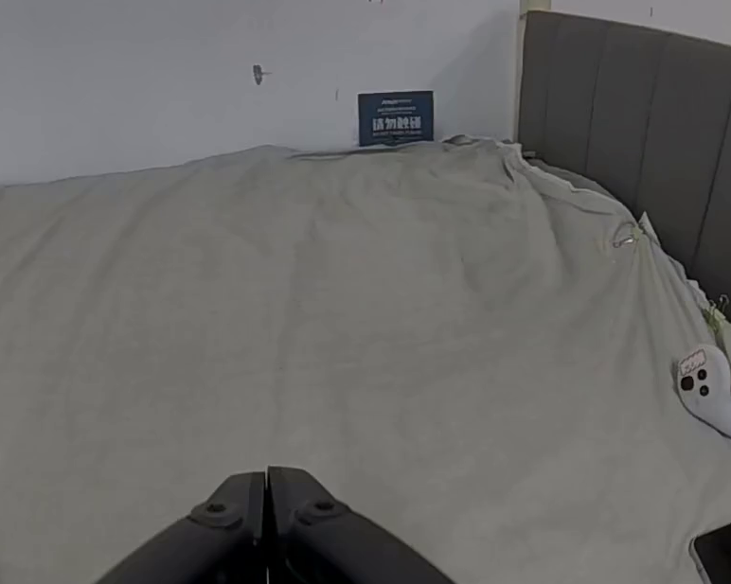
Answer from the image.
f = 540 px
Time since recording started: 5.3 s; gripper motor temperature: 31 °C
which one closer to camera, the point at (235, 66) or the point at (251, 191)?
point at (251, 191)
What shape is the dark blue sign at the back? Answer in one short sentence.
The sign is rectangular.
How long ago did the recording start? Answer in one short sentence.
The recording started 5.3 s ago.
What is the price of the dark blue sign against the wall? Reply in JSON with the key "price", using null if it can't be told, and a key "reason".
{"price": null, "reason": "The photo doesn't show what the sign cost."}
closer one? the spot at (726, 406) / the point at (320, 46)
spot at (726, 406)
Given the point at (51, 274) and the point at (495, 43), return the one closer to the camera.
point at (51, 274)
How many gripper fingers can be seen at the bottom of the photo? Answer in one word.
Two
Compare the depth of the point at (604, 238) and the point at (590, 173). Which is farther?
point at (590, 173)
